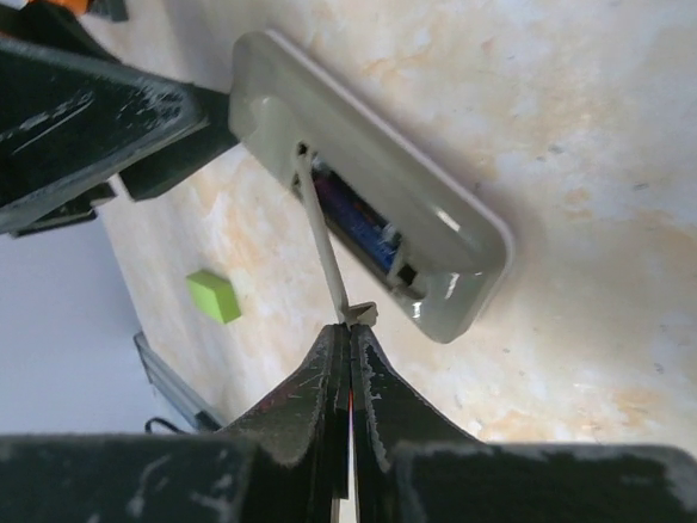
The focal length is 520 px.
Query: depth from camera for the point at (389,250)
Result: 0.17 metres
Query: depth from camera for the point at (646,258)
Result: 0.12 metres
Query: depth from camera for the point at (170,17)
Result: 0.27 metres
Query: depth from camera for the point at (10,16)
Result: 0.23 metres
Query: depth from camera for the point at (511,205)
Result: 0.14 metres
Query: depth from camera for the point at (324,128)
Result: 0.17 metres
